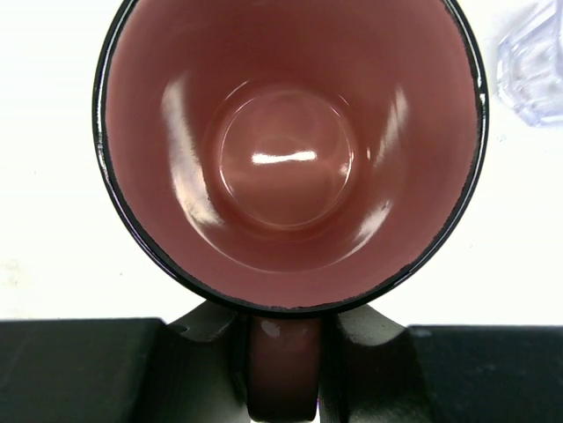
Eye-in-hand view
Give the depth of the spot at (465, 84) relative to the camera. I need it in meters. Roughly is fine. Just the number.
0.08
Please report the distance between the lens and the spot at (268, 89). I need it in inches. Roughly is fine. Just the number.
5
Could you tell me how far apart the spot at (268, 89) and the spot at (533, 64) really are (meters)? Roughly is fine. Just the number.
0.15
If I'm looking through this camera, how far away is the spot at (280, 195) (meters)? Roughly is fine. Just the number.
0.13
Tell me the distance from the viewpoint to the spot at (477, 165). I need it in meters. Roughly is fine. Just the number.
0.08
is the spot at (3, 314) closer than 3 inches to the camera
No
